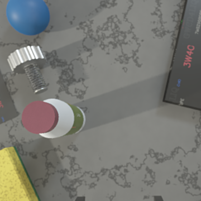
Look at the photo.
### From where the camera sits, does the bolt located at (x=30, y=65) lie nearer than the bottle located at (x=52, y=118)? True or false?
false

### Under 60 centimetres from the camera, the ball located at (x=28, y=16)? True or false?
true

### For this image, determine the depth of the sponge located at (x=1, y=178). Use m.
Close to 0.330 metres.

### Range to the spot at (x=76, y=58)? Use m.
Close to 0.365 metres.

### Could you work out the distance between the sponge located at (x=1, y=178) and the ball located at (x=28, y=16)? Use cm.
About 21.5 centimetres, straight-line.

